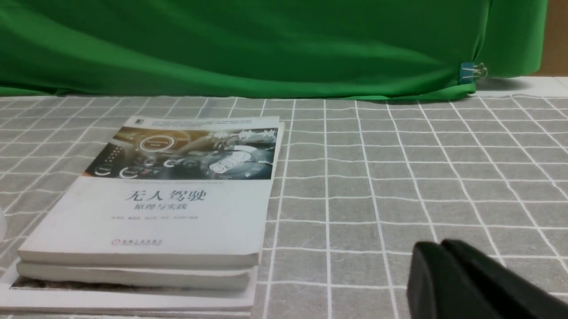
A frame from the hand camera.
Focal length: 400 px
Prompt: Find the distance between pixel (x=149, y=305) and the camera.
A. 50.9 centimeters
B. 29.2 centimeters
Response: B

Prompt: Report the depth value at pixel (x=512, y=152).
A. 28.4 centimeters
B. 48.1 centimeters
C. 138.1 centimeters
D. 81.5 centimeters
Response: B

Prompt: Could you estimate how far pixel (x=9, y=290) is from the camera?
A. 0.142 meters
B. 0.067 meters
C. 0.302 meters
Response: C

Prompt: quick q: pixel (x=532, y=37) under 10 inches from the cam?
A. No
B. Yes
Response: A

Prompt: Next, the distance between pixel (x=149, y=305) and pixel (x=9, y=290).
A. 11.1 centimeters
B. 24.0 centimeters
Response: A

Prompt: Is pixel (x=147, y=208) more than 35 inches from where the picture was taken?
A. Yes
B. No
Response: B

